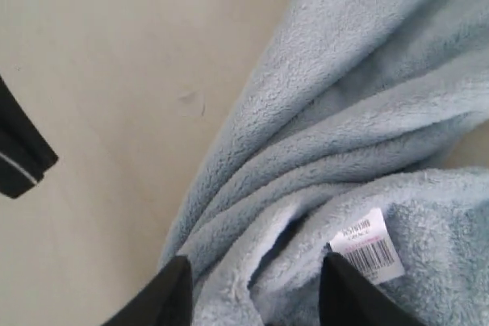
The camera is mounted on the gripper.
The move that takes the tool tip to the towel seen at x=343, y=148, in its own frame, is 46 mm to the right, 14 mm up and 95 mm forward.
